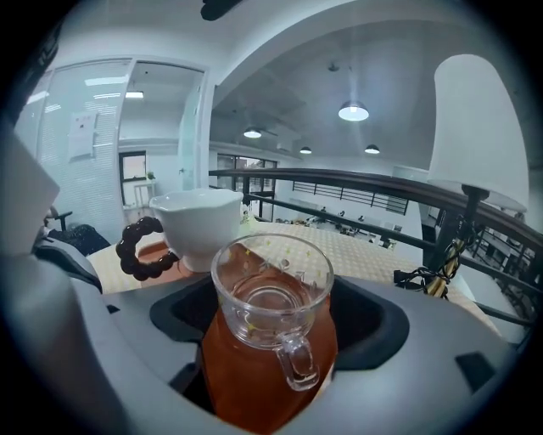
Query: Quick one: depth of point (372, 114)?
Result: About 92.8 inches.
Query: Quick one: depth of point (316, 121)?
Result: About 138.5 inches.
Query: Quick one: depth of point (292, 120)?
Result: About 147.7 inches.
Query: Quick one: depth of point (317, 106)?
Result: About 111.9 inches.
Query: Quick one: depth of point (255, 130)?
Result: About 127.6 inches.
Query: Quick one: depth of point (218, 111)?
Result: About 128.3 inches.
